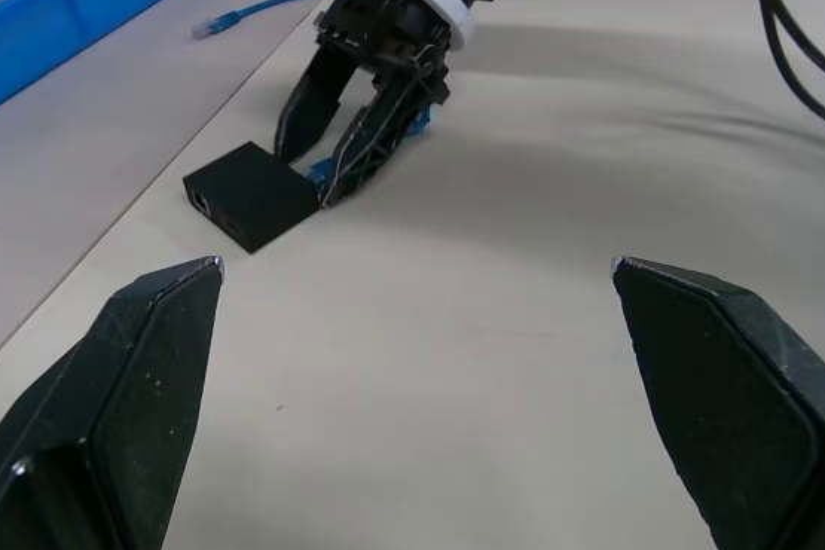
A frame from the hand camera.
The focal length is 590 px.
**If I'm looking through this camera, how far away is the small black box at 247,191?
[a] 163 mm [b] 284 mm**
b

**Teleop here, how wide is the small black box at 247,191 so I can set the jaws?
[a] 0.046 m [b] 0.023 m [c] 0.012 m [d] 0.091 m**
a

